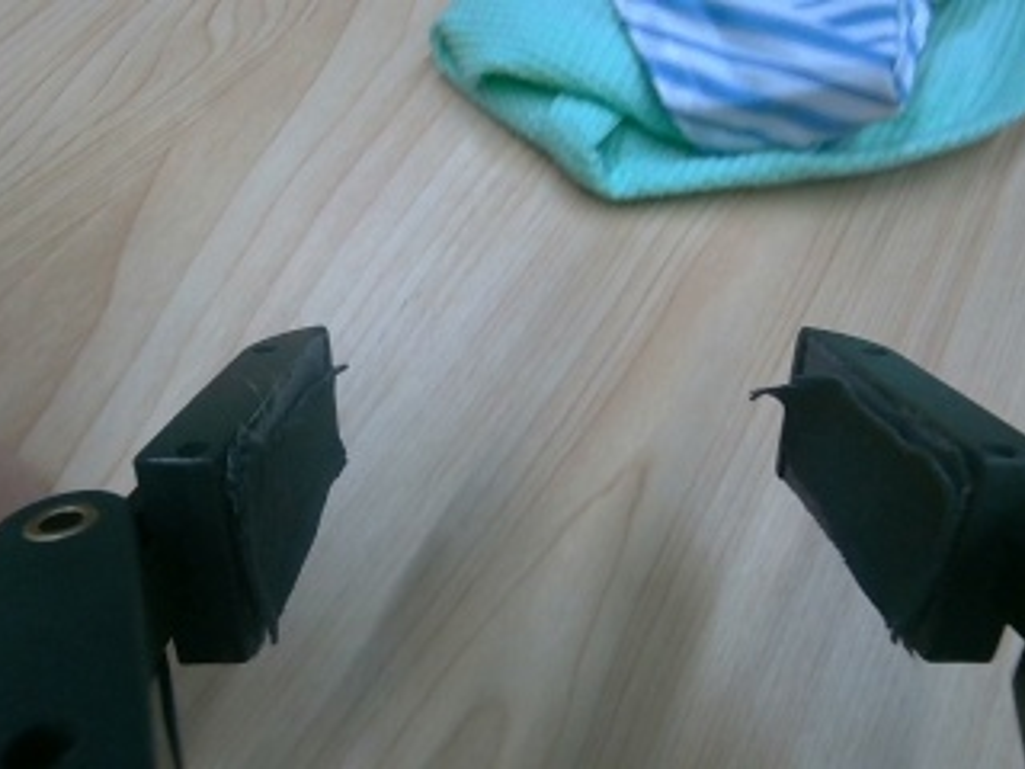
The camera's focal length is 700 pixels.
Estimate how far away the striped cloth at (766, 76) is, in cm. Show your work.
True span ~ 5.5 cm
Opposite edges: (651, 76), (911, 76)
Span in the image = 911 - 651 = 260 px
Depth = focal length * true span / span in the image = 700 * 5.5 / 260 = 14.8 cm
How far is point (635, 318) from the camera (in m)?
0.15
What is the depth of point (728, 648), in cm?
11.7
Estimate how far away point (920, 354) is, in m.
0.14
